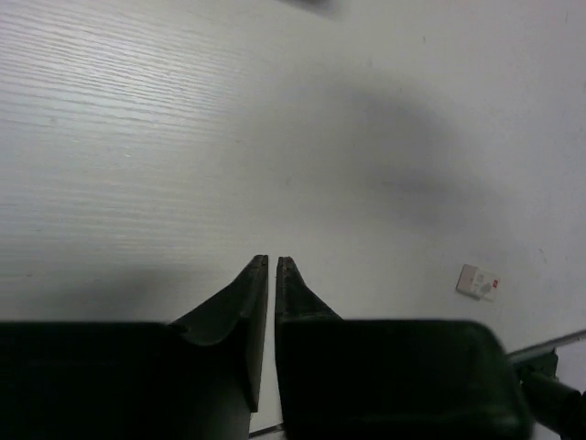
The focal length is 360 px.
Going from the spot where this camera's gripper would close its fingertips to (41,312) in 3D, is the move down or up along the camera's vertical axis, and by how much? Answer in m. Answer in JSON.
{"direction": "down", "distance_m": 0.033}

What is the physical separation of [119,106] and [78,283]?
0.11 m

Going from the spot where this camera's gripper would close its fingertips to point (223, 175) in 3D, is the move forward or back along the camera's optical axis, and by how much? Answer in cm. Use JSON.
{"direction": "forward", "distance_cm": 9.5}

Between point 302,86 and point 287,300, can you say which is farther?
point 302,86

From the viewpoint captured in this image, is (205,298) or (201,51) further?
(205,298)

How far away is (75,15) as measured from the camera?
18.9 centimetres

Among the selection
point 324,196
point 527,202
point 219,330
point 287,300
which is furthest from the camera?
point 527,202

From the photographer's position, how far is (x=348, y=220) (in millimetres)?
306

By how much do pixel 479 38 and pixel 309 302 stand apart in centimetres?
38.6

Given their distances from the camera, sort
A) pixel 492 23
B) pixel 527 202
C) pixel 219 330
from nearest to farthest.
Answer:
pixel 219 330, pixel 492 23, pixel 527 202

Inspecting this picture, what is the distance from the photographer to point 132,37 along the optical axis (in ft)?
0.67

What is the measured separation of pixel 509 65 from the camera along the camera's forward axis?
1.286 feet

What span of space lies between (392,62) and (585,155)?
1.336ft

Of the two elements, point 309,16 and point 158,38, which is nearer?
point 158,38

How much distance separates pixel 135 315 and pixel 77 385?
0.22 metres

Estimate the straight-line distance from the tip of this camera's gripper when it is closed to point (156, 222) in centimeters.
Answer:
11.0

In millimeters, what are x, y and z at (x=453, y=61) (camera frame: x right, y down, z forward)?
(162, -157, 345)

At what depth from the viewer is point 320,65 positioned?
0.27 meters

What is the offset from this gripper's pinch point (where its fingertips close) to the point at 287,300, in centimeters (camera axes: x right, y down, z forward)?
(0.6, 0.3, -5.5)

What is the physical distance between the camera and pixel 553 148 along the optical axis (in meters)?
0.47

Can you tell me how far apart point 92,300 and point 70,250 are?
0.03m

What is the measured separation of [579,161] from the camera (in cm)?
51.1

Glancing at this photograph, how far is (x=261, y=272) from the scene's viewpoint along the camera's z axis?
0.12 m

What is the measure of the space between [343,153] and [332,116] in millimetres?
31

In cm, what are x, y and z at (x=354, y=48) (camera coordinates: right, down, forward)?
(5.4, -13.9, 28.3)

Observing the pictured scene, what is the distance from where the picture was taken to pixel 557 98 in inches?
17.90

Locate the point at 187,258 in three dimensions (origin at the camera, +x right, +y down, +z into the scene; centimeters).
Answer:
(-6.6, 2.3, 24.0)
